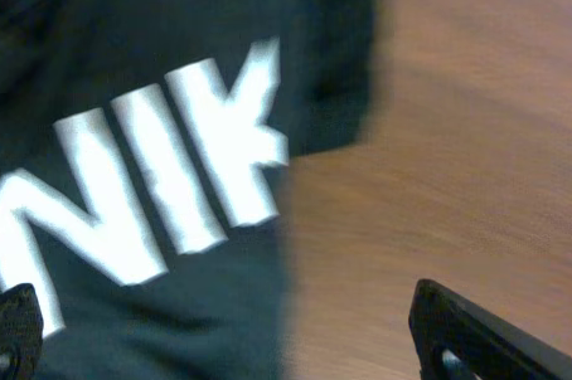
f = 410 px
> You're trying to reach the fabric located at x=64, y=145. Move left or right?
Pretty sure it's left.
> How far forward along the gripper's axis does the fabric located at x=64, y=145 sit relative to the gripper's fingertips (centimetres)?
Roughly 10.8 centimetres.
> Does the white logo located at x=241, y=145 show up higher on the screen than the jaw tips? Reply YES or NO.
YES.
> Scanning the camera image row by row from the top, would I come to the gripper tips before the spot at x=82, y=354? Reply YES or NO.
YES.
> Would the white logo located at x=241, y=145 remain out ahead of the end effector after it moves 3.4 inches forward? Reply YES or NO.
YES
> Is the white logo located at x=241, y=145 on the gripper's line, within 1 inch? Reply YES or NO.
YES
